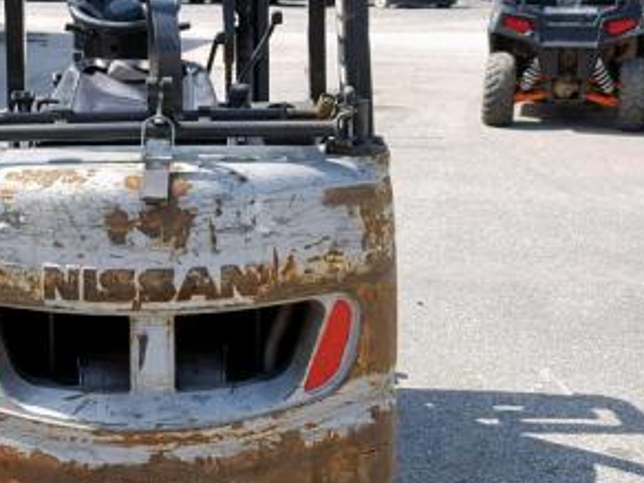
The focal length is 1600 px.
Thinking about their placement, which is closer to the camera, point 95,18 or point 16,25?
point 95,18

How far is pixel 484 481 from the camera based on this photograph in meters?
5.60

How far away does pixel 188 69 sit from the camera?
16.8 feet

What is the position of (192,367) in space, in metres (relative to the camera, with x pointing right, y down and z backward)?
(-0.32, 0.31, -3.99)

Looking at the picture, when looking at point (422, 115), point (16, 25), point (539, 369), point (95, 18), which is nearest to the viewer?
point (95, 18)

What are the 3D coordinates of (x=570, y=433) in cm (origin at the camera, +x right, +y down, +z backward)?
(94, 73, -616)

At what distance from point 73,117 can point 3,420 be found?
2.92ft

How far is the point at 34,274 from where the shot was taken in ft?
12.0

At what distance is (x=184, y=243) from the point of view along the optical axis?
3645 millimetres

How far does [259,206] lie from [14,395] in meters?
0.74

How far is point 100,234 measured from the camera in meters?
3.63

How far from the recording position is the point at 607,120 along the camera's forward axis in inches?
605

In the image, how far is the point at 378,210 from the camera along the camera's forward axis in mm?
3866

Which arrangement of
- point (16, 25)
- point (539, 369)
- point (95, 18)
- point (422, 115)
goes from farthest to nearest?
point (422, 115) → point (539, 369) → point (16, 25) → point (95, 18)

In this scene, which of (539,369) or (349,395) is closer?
(349,395)

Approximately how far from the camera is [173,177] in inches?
145

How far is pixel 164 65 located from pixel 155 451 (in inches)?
37.2

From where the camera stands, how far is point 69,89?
4.89 m

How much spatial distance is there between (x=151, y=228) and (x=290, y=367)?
1.69ft

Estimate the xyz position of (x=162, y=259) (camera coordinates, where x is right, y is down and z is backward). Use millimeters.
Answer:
(-364, 40, -3633)

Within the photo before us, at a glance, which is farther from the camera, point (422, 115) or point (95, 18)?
point (422, 115)

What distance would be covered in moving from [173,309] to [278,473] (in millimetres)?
477

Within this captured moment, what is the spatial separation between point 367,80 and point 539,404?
103 inches
